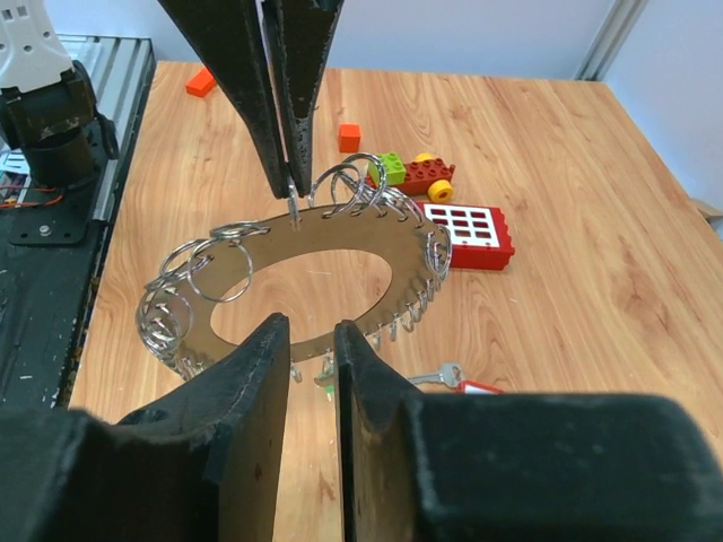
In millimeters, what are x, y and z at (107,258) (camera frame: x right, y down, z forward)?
(-252, -13, 464)

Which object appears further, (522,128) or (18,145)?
(522,128)

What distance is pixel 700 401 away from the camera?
0.469m

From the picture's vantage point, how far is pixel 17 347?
1.292ft

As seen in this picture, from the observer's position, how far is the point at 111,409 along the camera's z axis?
378 millimetres

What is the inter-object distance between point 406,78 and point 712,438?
0.584 m

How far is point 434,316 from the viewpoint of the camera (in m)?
0.482

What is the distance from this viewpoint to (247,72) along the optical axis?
11.4 cm

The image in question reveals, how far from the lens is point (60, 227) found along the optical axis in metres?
0.468

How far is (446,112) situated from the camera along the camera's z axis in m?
0.699

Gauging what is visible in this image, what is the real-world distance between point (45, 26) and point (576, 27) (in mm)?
761

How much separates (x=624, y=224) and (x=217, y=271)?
1.878ft

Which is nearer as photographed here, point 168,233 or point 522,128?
point 168,233

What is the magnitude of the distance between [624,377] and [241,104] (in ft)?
1.539

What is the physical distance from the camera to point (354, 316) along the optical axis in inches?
18.41

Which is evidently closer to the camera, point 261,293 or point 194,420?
point 194,420

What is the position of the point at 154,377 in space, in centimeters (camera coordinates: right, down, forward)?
(-17.6, 9.0, 39.9)
